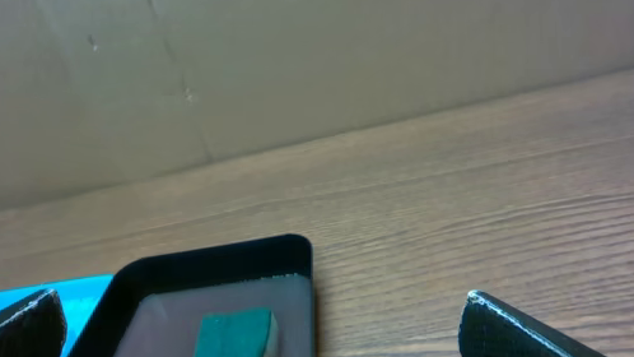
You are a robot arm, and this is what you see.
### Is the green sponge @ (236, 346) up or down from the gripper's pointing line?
down

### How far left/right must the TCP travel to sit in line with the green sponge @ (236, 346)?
0.7 in left

